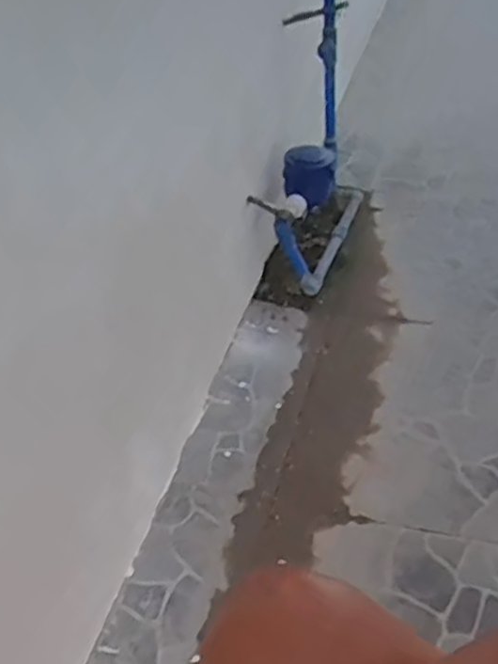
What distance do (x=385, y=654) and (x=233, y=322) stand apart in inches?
32.93

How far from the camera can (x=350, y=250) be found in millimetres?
1269

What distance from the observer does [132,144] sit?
1.170 meters

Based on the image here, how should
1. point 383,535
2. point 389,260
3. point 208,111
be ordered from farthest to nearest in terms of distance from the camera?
point 389,260
point 208,111
point 383,535

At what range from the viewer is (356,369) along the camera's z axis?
3.669 feet

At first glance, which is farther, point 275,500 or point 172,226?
point 172,226

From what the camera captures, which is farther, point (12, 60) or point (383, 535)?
point (12, 60)

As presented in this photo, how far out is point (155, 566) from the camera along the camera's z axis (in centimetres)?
86.5

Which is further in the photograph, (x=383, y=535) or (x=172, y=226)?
(x=172, y=226)

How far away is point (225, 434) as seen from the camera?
1.019 meters

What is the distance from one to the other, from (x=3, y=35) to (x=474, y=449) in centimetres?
98.2

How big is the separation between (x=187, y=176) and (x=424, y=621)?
2.449 feet

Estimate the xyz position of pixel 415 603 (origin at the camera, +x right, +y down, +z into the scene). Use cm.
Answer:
(19.7, 31.9, 81.8)

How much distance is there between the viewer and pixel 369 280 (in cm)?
126.5

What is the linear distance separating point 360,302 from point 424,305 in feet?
0.422

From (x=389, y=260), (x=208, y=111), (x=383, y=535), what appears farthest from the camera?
(x=389, y=260)

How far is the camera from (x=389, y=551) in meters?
0.857

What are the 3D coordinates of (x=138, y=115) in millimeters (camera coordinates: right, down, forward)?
(-178, -349, 1152)

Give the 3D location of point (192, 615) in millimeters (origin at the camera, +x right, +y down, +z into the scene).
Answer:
(-68, 336, 823)

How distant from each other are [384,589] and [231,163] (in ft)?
2.202

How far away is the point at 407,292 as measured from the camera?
125.7 centimetres

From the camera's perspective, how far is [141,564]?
0.868 metres

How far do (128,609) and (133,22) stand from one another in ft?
2.804
